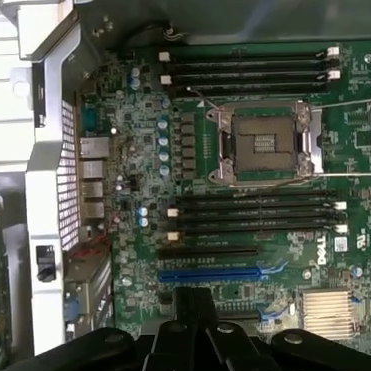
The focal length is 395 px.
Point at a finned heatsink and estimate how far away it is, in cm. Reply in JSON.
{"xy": [325, 310], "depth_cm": 35.5}
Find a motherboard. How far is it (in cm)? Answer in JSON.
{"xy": [142, 135], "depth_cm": 35.6}
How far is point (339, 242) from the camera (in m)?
0.357
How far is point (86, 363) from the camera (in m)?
0.090
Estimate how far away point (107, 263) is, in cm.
33.3
